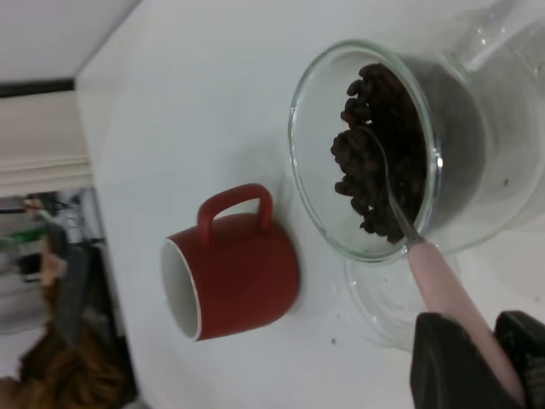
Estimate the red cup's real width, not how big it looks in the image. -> About 11 cm.
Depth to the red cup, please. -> About 37 cm.
